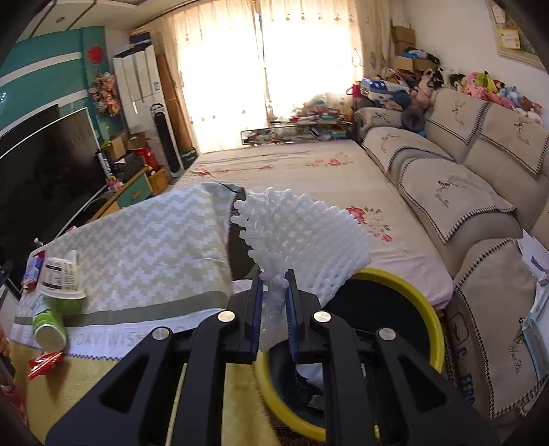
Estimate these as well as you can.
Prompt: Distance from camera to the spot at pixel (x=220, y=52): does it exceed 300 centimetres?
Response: No

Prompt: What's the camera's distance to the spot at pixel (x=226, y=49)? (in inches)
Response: ~72.3 inches

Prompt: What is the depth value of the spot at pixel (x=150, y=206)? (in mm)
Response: ~362 millimetres

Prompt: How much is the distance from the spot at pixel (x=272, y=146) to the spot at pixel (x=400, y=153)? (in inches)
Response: ~55.1 inches

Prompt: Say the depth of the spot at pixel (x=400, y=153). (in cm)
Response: ~115.4 centimetres

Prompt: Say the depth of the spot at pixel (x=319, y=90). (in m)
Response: ~2.155 metres

